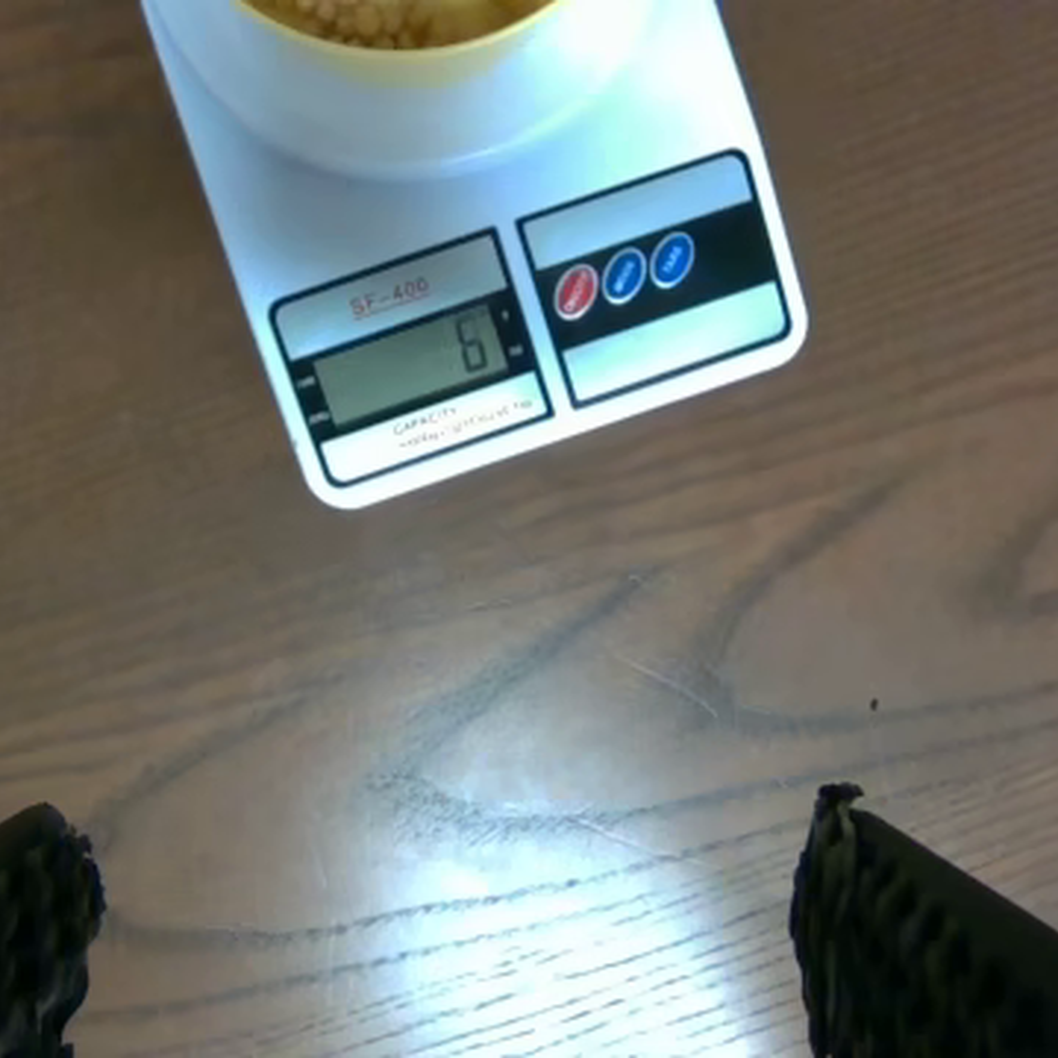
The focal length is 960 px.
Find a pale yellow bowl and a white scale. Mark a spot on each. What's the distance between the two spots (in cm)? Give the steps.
Pale yellow bowl: pixel (424, 69), depth ≈ 21.4 cm
White scale: pixel (515, 274), depth ≈ 26.7 cm
Offset across the image ≈ 4.1 cm
Depth offset = 26.7 - 21.4 = 5.3 cm
Total distance = sqrt(offset across the image^2 + depth offset^2) = sqrt(4.1^2 + 5.3^2) = 6.7 cm
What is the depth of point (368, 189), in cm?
26.3
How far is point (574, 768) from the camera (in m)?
0.293
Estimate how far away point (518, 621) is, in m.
0.291
